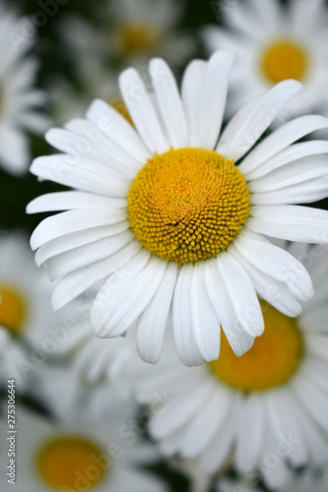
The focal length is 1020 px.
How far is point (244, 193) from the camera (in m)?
0.171
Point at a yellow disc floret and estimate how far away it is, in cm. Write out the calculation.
Position in the image: (188, 204)
Edge pixels: (131, 223), (246, 184)
Size in pixels = √((246 - 131)² + (223 - 184)²) = 121 px
Real size ≈ 2.0 cm
Distance = focal length · real size / size in pixels = 1020 · 2.0 / 121 = 16.9 cm
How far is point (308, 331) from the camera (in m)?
0.190
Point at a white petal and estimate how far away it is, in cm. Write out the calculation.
Position in the image: (156, 318)
Edge pixels: (145, 361), (172, 262)
Size in pixels = √((172 - 145)² + (361 - 262)²) = 103 px
Real size ≈ 1.7 cm
Distance = focal length · real size / size in pixels = 1020 · 1.7 / 103 = 16.8 cm
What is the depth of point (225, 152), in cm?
17.7
